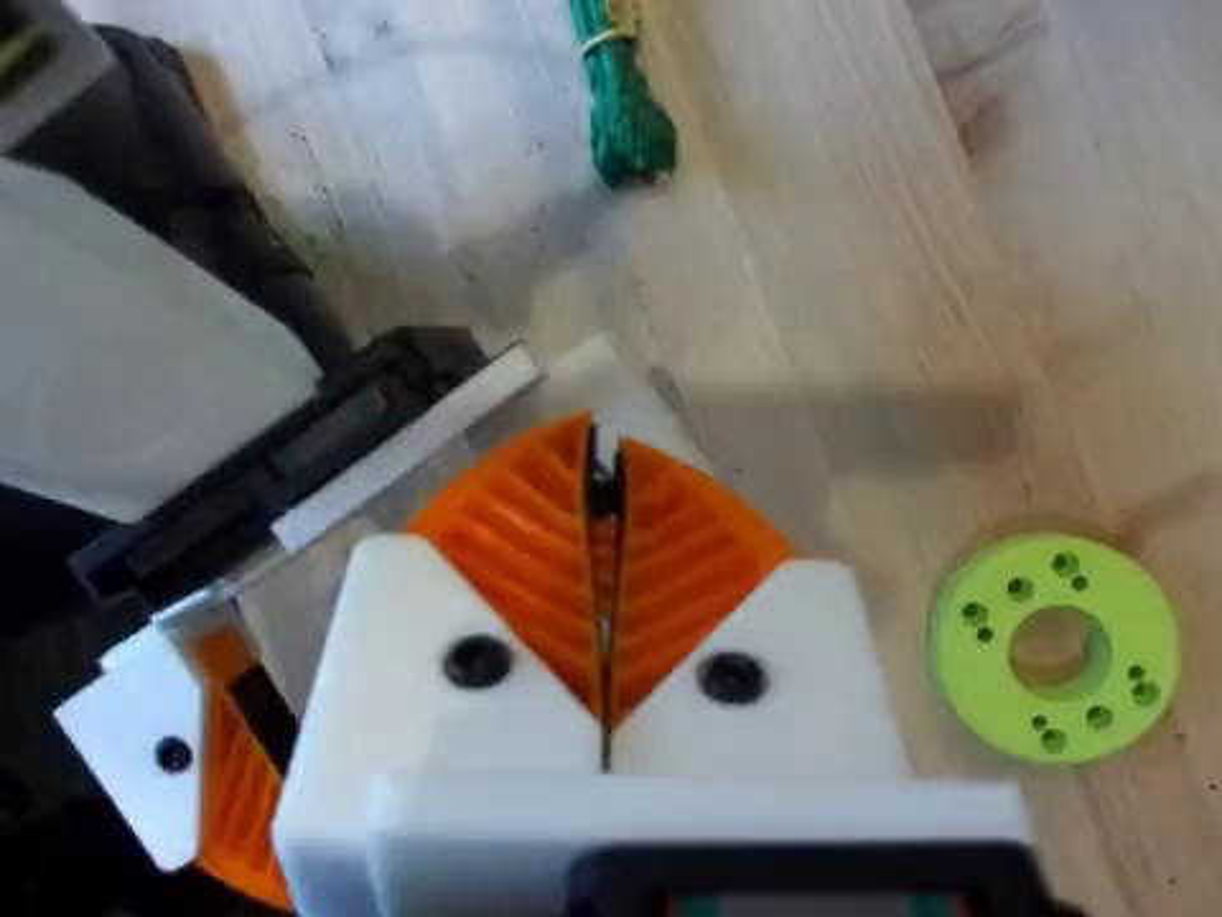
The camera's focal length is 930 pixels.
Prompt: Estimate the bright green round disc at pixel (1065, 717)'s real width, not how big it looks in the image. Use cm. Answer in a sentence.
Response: The real-world width of the bright green round disc at pixel (1065, 717) is close to 8.9 centimeters.

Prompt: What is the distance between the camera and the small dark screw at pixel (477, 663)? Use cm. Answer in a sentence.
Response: From the lens, the small dark screw at pixel (477, 663) is about 12.9 centimeters away.

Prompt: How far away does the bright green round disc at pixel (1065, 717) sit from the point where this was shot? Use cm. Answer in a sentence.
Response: Along the camera's viewing axis, the bright green round disc at pixel (1065, 717) is 35.8 centimeters out.

